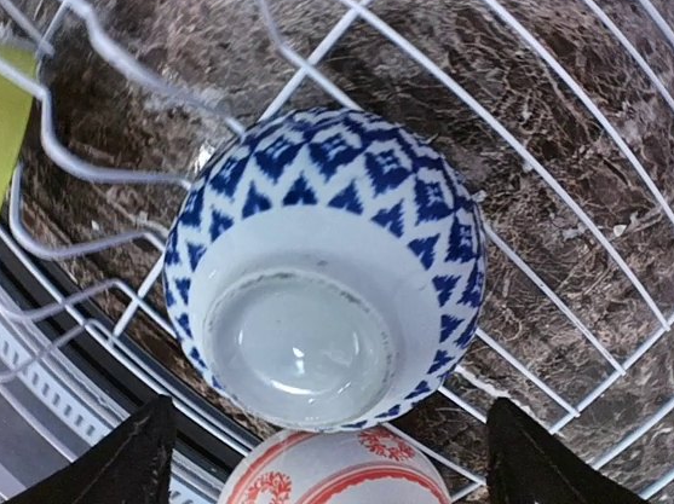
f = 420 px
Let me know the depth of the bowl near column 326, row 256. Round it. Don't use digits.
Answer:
nine centimetres
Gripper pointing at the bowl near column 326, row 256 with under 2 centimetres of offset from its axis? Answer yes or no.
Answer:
no
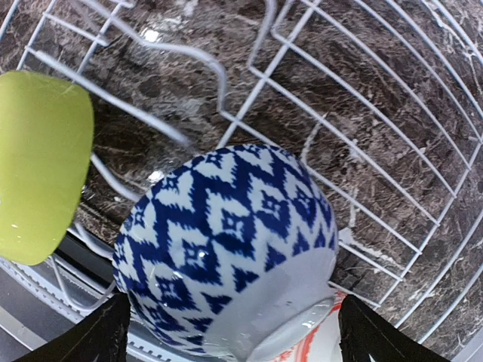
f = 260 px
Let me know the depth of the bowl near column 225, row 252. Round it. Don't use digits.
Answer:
seven centimetres
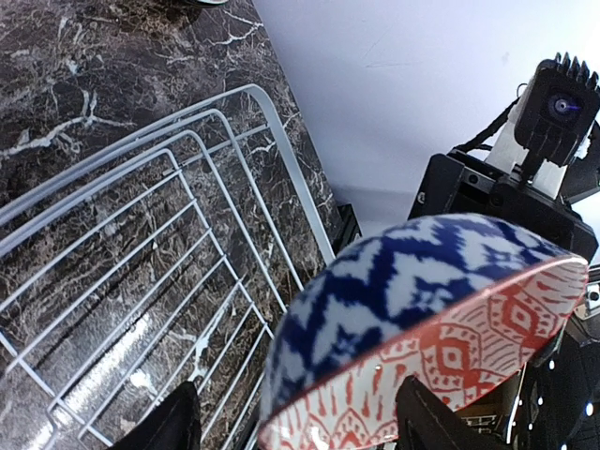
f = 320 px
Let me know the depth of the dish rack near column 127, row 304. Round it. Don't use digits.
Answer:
twenty-two centimetres
